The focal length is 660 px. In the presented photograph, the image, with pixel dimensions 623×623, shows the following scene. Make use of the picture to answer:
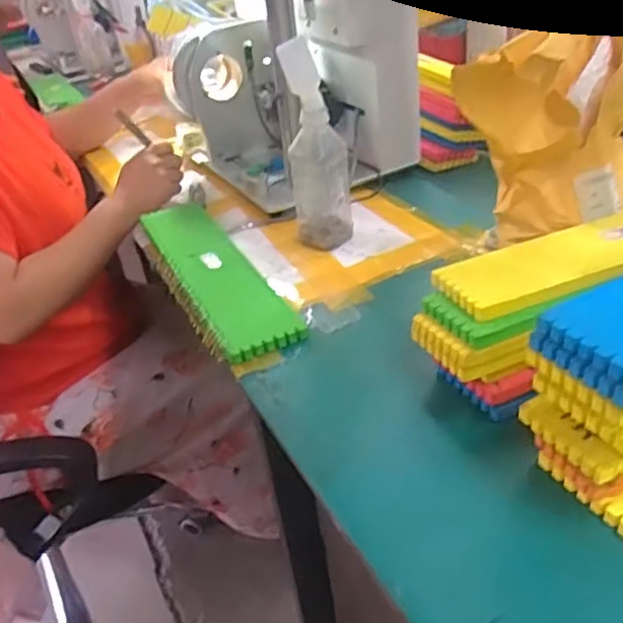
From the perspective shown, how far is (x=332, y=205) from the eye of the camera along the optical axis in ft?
2.46

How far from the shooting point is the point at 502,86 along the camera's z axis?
0.56 m

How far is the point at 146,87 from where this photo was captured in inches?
44.46

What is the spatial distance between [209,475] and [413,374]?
0.56 m

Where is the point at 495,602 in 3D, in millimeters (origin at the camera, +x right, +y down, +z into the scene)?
(110, 174, 393)

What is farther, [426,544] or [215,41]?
[215,41]

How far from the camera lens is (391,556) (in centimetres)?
42.7

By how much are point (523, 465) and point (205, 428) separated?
0.60 m

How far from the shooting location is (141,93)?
3.748ft

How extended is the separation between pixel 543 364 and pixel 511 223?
9.46 inches

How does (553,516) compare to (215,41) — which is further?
(215,41)

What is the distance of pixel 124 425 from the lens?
932 mm

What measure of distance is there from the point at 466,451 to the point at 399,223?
1.245 ft

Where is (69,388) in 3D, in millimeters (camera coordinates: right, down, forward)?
(-347, 110, 940)

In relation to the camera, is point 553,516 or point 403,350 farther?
point 403,350

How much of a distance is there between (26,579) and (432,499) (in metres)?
0.62

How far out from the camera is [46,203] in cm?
86.6

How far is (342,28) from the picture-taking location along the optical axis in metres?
0.79

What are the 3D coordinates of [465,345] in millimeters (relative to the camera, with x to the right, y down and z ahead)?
(114, 25, 486)

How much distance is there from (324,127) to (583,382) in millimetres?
427

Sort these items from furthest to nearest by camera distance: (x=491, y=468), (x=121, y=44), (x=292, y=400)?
1. (x=121, y=44)
2. (x=292, y=400)
3. (x=491, y=468)

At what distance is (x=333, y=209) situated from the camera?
0.75 m

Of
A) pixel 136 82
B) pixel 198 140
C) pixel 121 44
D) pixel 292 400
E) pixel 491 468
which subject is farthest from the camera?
pixel 121 44
